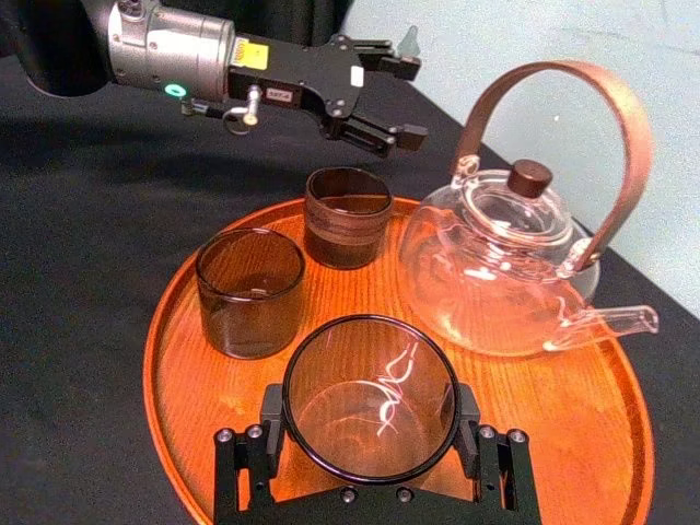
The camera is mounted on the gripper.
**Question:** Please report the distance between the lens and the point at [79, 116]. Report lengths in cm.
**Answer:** 50.0

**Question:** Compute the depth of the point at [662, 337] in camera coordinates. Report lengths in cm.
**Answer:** 35.7

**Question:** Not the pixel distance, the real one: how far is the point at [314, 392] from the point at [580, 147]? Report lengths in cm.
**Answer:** 43.2

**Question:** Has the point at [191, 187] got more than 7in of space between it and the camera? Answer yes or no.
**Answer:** yes

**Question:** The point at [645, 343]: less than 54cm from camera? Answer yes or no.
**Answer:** yes

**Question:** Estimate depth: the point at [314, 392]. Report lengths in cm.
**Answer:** 19.5

